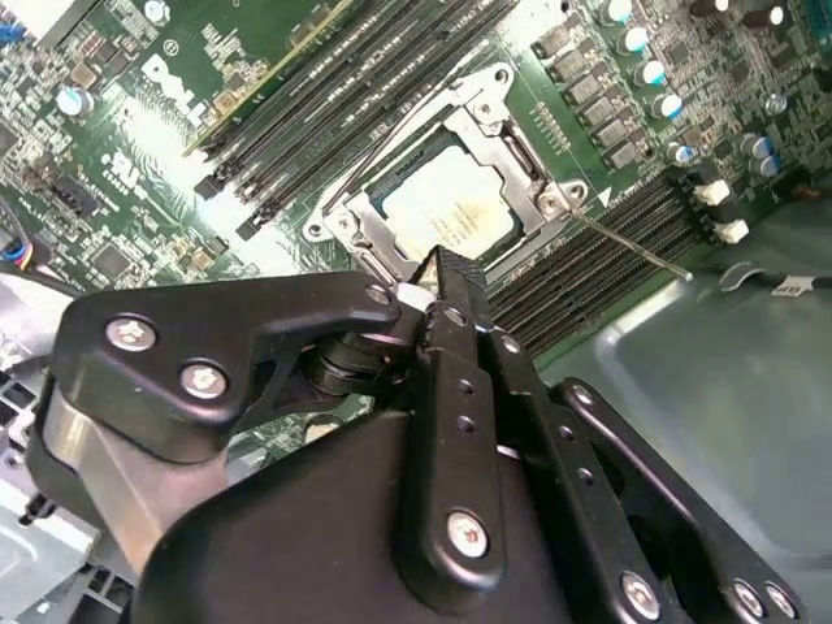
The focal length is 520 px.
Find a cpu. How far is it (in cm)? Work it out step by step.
Pixel: (449, 215)
Opposite edges: (402, 248), (498, 176)
Size in pixels = √((498 − 402)² + (248 − 176)²) = 120 px
Actual size ≈ 4.8 cm
Distance from the camera = focal length × actual size / size in pixels = 520 × 4.8 / 120 = 20.8 cm
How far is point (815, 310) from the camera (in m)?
0.182
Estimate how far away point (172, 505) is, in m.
0.065
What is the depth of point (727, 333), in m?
0.200
